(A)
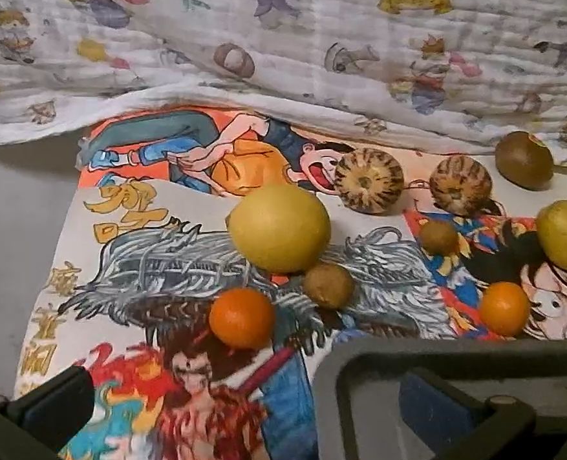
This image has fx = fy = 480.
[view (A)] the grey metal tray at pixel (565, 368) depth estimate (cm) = 26.1
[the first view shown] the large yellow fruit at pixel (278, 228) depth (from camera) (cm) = 28.4
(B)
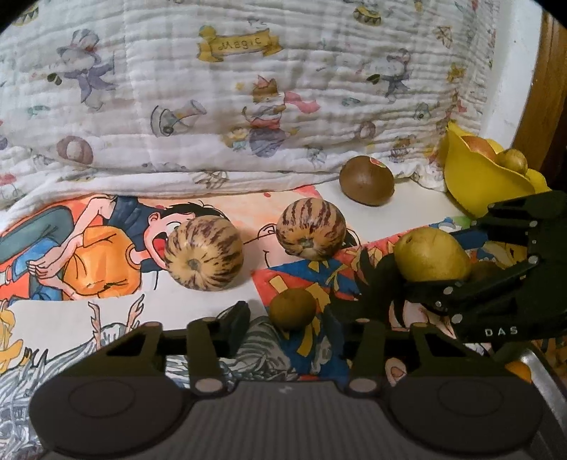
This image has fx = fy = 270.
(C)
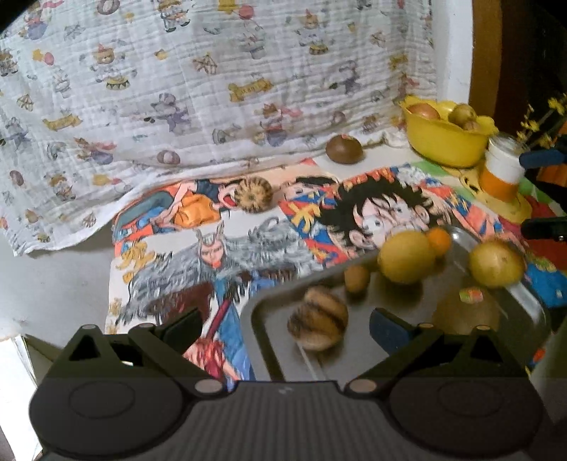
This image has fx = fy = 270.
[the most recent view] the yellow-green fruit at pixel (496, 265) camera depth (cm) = 20.5
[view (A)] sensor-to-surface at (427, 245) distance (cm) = 33.9
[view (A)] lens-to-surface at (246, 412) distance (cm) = 21.7
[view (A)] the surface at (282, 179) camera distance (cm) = 39.0
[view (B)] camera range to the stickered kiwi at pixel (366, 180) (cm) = 27.0
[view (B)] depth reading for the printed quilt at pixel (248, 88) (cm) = 18.9
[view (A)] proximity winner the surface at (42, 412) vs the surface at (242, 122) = surface at (42, 412)
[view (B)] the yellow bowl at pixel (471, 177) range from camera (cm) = 27.5
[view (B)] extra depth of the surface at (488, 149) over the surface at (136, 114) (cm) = 9.5
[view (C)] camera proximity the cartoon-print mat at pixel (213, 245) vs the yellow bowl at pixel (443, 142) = cartoon-print mat
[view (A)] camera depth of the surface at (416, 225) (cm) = 37.1
